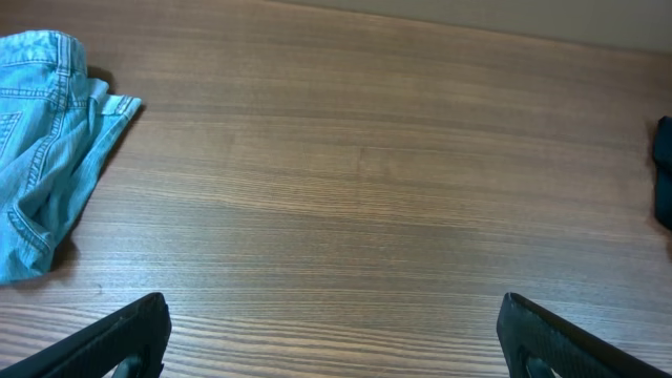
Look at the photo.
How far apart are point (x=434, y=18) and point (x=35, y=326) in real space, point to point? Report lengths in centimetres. Approximately 67.0 centimetres.
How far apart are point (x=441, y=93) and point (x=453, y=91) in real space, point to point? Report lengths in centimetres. Approximately 2.1 centimetres.
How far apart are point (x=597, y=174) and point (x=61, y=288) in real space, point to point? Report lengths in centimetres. Approximately 66.7 centimetres.
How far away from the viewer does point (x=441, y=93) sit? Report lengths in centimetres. Approximately 51.1 centimetres.
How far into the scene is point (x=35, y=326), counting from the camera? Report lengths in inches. Approximately 12.4 inches.
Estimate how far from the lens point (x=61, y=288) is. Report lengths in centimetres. Approximately 33.1 centimetres.
